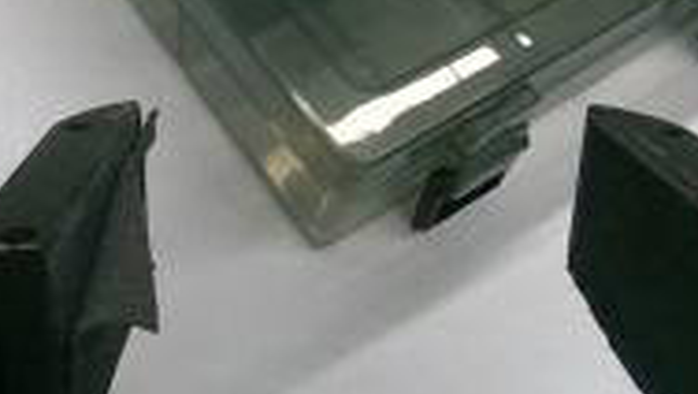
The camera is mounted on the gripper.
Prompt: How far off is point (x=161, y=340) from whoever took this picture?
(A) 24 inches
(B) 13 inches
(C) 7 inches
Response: (C)

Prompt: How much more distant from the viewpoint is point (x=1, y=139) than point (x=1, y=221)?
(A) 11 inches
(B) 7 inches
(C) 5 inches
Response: (C)

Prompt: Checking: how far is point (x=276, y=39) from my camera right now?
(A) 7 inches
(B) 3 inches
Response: (A)

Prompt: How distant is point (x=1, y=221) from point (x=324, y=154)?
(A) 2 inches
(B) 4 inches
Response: (B)

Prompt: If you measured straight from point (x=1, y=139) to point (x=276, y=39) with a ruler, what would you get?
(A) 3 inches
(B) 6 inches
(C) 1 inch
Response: (A)

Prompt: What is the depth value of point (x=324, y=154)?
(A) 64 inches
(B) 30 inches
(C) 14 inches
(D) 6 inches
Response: (D)

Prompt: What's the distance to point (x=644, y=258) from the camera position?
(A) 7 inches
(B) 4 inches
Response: (B)

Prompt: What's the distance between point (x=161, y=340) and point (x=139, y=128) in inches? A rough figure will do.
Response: 4 inches

